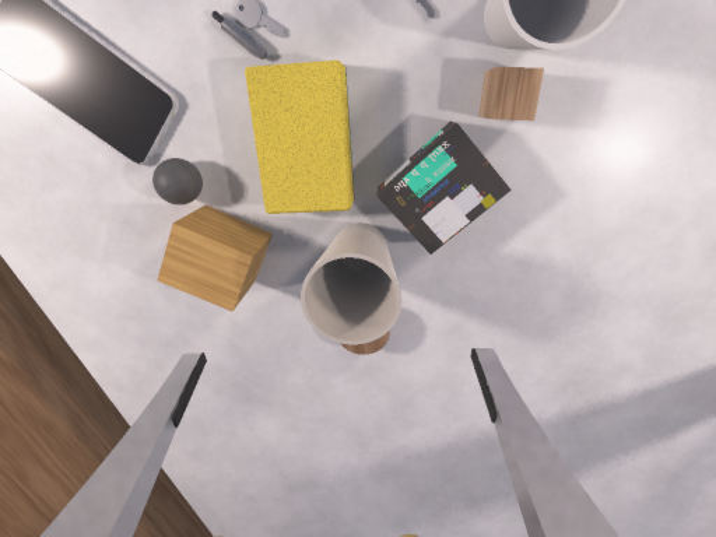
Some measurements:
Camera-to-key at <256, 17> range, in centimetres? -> 31.9
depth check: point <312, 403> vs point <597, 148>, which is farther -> point <312, 403>
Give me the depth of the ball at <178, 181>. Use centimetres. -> 33.7
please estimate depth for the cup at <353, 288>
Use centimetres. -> 36.0
